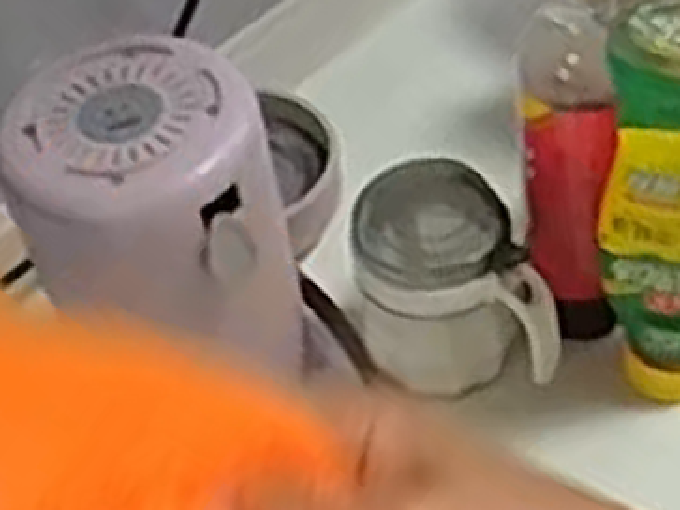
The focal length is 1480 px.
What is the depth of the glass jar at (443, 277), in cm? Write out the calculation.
Endpoints: (447, 157), (447, 398)
Actual size ≈ 12.3 cm
Size in the image = 398 - 157 = 241 px
Depth = focal length × actual size / size in the image = 1480 × 12.3 / 241 = 75.5 cm
